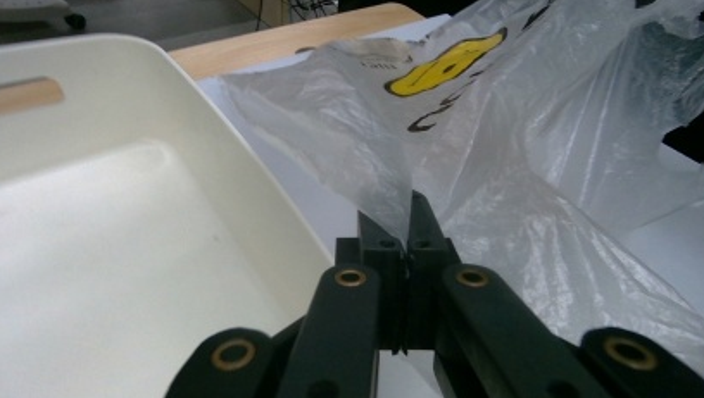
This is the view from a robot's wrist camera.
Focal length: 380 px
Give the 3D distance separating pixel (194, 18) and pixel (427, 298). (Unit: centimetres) 190.7 centimeters
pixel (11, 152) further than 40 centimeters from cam nope
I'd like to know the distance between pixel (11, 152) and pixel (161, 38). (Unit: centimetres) 149.0 centimeters
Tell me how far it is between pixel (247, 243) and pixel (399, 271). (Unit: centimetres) 19.3 centimeters
